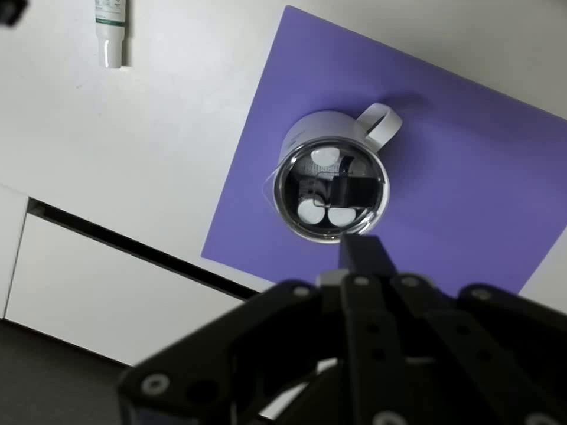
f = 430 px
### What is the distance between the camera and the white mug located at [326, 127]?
32.9 cm

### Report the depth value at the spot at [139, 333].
51.7 cm

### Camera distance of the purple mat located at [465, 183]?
41.3 cm

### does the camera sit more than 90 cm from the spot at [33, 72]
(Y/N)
N

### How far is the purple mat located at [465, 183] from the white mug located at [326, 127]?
16.8 cm

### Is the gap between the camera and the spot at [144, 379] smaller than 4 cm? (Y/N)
N

